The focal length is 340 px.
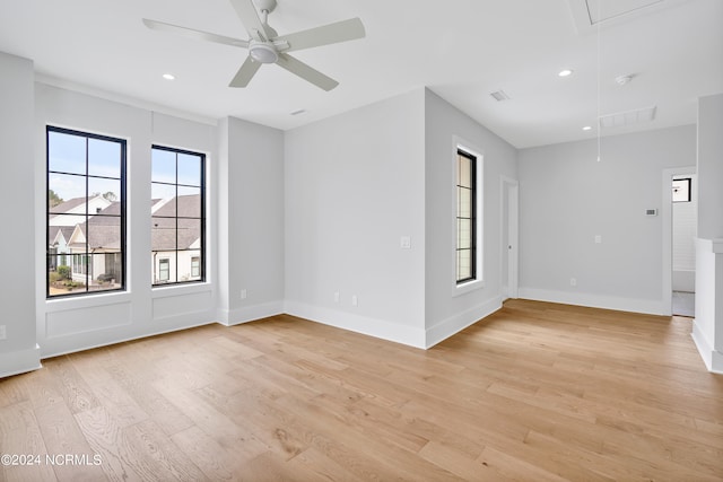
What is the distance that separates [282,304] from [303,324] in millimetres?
769

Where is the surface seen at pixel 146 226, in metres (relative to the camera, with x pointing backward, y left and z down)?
(-4.14, 2.63, -0.18)

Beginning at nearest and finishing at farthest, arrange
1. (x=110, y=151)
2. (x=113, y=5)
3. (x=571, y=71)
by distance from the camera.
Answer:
(x=113, y=5) → (x=571, y=71) → (x=110, y=151)

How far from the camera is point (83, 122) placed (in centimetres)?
365

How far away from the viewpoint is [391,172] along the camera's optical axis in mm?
3951

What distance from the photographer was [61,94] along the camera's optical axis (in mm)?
3506

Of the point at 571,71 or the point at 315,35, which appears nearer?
the point at 315,35

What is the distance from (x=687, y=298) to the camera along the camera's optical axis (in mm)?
6332

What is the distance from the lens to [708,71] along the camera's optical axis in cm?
326

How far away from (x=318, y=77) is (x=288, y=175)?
2770 millimetres

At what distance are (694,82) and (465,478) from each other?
4454 mm

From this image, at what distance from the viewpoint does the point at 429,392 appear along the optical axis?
2709 millimetres

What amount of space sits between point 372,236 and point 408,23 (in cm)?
228

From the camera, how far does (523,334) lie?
4.20 metres

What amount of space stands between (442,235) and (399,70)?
1.82m

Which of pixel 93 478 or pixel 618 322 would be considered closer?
pixel 93 478

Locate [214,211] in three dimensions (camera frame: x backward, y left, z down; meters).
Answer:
(-4.74, 2.06, -0.41)

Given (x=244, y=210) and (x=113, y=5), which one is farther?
(x=244, y=210)

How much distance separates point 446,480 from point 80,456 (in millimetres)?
2055

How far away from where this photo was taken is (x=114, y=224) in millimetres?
4016

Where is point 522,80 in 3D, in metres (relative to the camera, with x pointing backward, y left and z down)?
(-3.47, -1.65, -1.64)

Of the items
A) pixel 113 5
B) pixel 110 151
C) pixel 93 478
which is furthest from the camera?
pixel 110 151

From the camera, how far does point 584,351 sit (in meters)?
3.62
